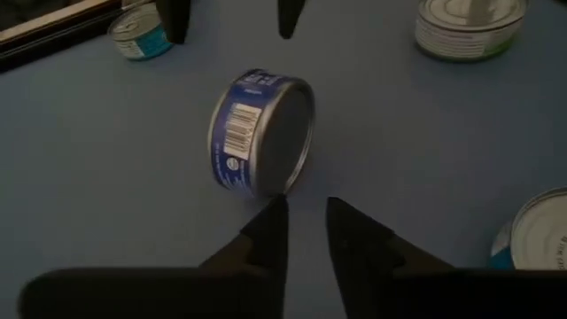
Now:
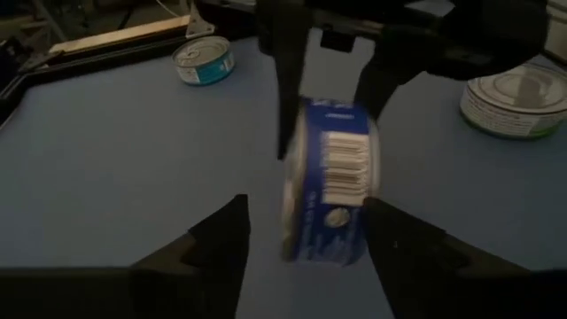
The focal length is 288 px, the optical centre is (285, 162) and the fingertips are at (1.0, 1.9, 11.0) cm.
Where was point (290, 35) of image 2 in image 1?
out of view
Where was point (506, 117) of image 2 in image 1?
[459, 39]
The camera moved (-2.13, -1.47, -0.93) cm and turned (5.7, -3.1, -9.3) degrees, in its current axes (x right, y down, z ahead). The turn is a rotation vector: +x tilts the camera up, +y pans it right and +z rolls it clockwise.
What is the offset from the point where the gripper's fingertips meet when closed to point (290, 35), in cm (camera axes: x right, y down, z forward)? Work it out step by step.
Match in image 1: out of view, so can't triangulate
Depth by eye: about 14.5 cm
Right of the camera = (x - centre x) * depth / focal length = (290 - 285) * 14.5 / 288 = 0.3 cm
Down from the camera = (y - centre y) * depth / focal length = (35 - 162) * 14.5 / 288 = -6.4 cm
From the fingertips = (right, down, depth) - fingertips = (0.3, -6.4, 14.5) - (1.0, 1.9, 11.0) = (-0.7, -8.3, 3.5) cm
Would the fingertips close on that exact spot? no
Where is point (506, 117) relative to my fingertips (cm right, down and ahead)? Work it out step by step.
Match in image 1: (459, 39)
Lens distortion: small
Corrected for the turn = (459, 39) rotated by (-5.7, 3.1, 9.3) degrees = (490, 98)
Disparity in y = 98 - 117 = -19 px
Pixels from centre = 98 - 162 = -64 px
Depth = (focal length * move down - pixels from centre * move ahead) / disparity = (288 * (-1.47) - (-64) * (-0.93)) / (-19) = (-423.36 - 59.52) / (-19) = -482.88 / (-19) = 25.4 cm
Right of the camera: about 19.8 cm
Down from the camera: about -4.0 cm
From the fingertips = (right, down, depth) - fingertips = (19.8, -4.0, 25.4) - (1.0, 1.9, 11.0) = (18.8, -5.9, 14.4) cm
Would the fingertips close on that exact spot? no
